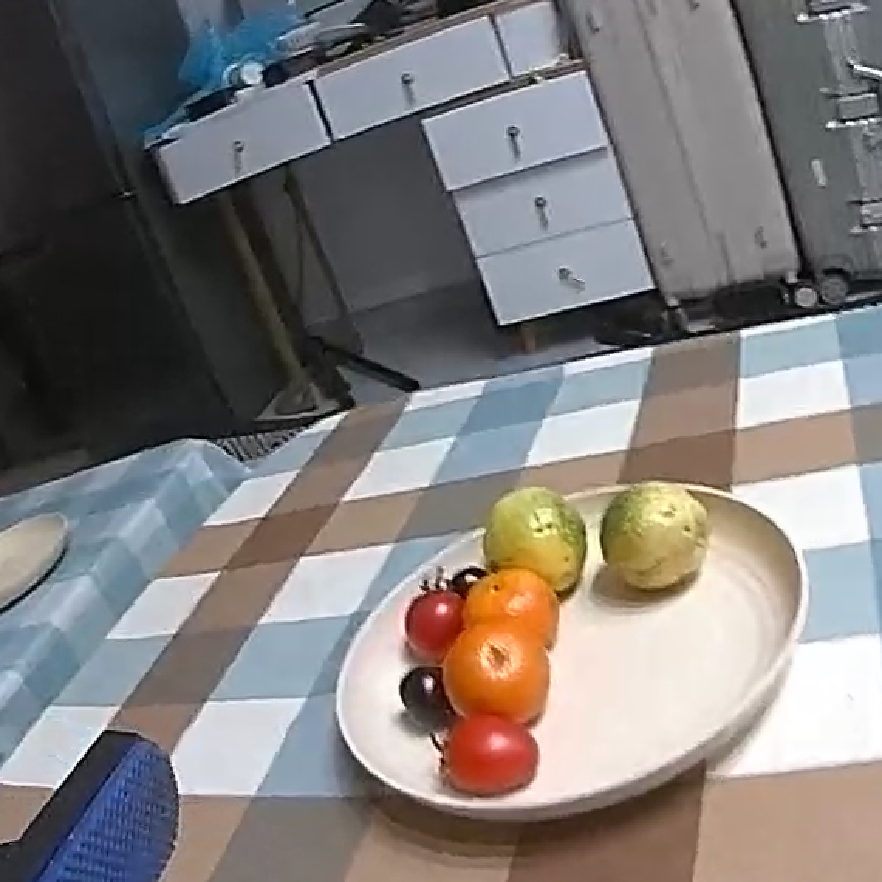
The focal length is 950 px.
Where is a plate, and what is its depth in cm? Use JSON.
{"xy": [656, 683], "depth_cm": 37.1}
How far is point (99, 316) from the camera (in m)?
2.150
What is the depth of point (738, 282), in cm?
188.2
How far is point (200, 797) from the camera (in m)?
0.394
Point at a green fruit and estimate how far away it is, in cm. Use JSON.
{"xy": [656, 528], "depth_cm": 39.7}
